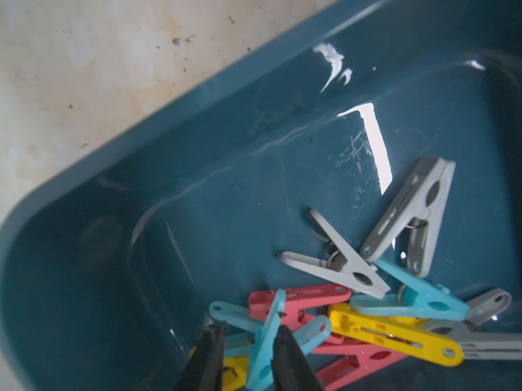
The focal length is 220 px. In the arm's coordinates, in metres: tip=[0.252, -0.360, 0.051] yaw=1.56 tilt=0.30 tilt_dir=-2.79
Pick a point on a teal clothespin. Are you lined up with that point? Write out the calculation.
Teal clothespin: pixel (269, 325)
Going straight down, the gripper lands at: (247, 284)
Error right in the image ≈ 0.013 m
Error up in the image ≈ -0.005 m
Image right, in the arm's axes = (cos(yaw), sin(yaw)) = (cos(1.56), sin(1.56)) = (0.011, 1.000)
Image up, in the arm's axes = (-sin(yaw), cos(yaw)) = (-1.000, 0.011)
Move = error right · image right + error up · image up = 0.013 · (0.011, 1.000) + (-0.005) · (-1.000, 0.011) = (0.005, 0.013) m
New position = tip + move = (0.252, -0.360) + (0.005, 0.013) = (0.257, -0.347) m
Distance to move = √(0.005² + 0.013²) = 0.014 m
Lined up (within 0.02 m)? 0.014 < 0.02, so yes
